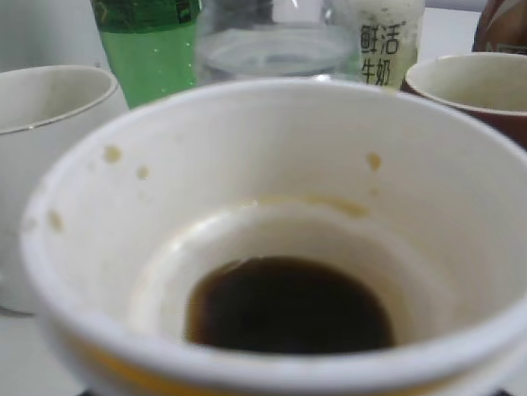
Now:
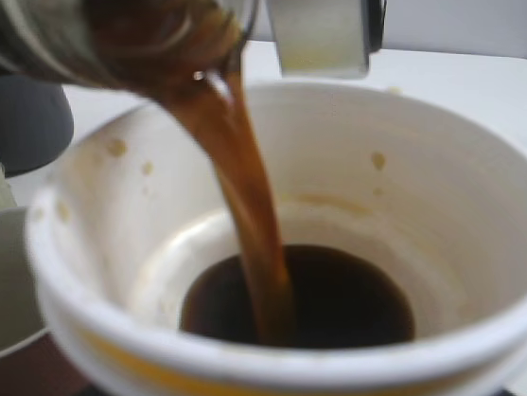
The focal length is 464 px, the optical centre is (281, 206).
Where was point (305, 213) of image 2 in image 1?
moved
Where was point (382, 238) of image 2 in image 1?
moved
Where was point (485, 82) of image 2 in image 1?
out of view
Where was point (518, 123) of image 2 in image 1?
out of view
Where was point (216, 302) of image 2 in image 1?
moved
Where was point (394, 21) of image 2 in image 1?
out of view
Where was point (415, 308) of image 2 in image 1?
moved
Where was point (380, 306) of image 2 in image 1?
on the gripper
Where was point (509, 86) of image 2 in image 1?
out of view
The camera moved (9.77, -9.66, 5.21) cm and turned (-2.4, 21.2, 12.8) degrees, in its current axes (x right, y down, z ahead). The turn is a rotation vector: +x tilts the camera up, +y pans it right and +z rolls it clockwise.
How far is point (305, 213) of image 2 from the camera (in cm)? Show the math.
Match in image 1: it moved, so can't triangulate
Estimated depth ≈ 11.4 cm
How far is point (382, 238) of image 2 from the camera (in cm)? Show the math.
Match in image 1: it moved, so can't triangulate
Estimated depth ≈ 10.8 cm
